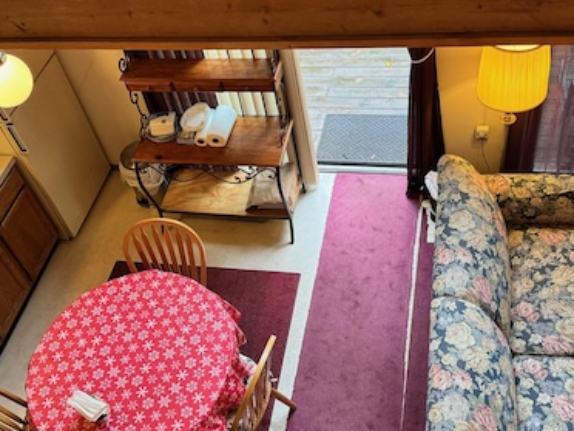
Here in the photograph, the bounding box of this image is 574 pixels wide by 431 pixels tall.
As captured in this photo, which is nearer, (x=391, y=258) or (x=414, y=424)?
(x=414, y=424)

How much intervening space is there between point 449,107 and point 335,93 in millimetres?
1399

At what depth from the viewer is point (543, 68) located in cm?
314

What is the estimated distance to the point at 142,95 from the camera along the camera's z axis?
166 inches

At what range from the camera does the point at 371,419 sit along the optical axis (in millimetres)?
3527

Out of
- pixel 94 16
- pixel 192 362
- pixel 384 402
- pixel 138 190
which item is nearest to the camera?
pixel 94 16

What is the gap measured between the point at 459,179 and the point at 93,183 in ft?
7.84

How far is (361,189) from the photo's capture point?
449cm

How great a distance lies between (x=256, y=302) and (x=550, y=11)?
2791 millimetres

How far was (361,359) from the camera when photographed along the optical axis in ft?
12.3

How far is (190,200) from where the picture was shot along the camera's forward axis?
4329mm

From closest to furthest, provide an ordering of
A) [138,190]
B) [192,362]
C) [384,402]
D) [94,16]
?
[94,16] → [192,362] → [384,402] → [138,190]

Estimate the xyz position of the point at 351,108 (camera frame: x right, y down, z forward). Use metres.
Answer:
(0.44, -0.73, 5.01)

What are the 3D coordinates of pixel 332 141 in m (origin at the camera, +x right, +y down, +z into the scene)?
(0.30, -0.49, 4.81)

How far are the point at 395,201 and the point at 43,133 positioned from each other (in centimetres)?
209

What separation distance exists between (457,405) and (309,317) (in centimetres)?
137

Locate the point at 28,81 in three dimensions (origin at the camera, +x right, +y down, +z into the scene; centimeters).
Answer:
(-109, -57, 303)

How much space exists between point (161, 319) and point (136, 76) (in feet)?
4.54

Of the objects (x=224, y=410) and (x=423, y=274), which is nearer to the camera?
(x=224, y=410)

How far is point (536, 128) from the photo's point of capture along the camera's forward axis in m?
3.82

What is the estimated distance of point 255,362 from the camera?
3.56 m

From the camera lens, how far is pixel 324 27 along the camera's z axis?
1.62 m
